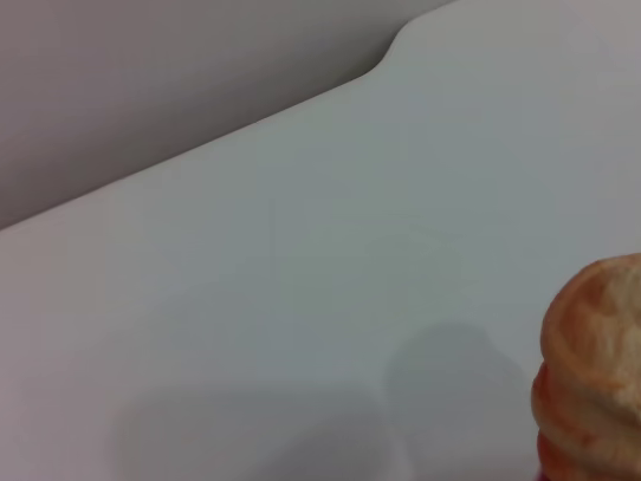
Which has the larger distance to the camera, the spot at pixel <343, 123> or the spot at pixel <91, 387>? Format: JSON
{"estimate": "spot at pixel <343, 123>"}
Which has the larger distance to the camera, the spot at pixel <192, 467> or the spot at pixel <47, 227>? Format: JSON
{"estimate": "spot at pixel <47, 227>"}
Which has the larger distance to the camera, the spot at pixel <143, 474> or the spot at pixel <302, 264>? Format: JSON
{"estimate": "spot at pixel <302, 264>"}
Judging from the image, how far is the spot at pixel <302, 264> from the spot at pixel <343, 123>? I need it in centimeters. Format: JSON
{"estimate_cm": 9.5}
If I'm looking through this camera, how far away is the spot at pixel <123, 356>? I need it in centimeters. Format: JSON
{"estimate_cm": 30.0}
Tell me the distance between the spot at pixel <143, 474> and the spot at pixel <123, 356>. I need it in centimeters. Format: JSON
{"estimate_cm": 5.2}
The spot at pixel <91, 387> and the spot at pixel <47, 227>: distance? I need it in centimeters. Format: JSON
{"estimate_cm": 8.7}
